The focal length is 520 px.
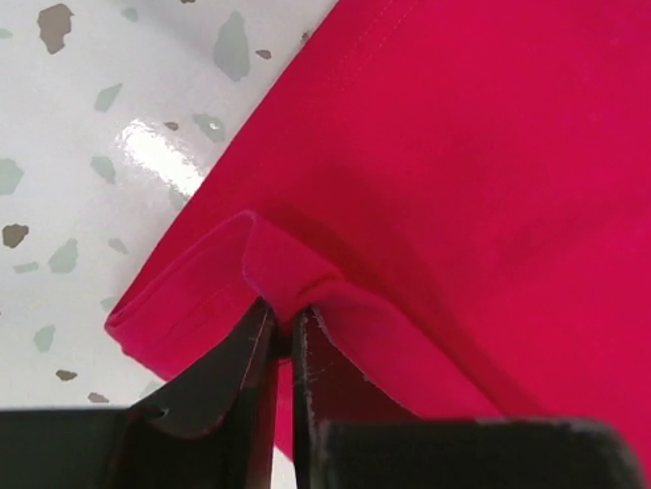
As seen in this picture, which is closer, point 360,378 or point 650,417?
point 360,378

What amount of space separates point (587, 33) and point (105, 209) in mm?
181

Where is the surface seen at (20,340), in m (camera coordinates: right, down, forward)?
(-0.127, 0.040, 0.213)

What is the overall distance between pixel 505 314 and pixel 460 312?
18 mm

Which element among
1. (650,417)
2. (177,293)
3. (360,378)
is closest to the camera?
(360,378)

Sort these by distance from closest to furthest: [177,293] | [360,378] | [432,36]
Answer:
[360,378]
[432,36]
[177,293]

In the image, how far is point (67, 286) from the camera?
8.07 inches

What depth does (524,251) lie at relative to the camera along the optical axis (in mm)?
195

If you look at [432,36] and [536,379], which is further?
[536,379]

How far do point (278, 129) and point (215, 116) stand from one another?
2.3 centimetres

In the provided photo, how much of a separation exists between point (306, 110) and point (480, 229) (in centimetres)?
7.7

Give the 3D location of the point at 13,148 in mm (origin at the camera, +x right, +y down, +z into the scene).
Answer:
(-117, -36, 189)

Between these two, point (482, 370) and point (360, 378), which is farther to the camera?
point (482, 370)

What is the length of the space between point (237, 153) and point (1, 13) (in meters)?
0.10

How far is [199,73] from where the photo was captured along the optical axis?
0.18m

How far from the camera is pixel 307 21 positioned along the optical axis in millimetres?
171

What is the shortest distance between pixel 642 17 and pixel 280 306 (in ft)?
0.49

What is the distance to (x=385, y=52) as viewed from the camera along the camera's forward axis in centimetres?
17.3

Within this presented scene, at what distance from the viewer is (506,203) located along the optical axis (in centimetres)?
18.9

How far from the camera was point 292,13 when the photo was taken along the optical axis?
0.560 feet

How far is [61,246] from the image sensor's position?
7.87 inches

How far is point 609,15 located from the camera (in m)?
0.17

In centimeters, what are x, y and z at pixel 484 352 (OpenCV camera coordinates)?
(6.3, 4.3, 21.0)
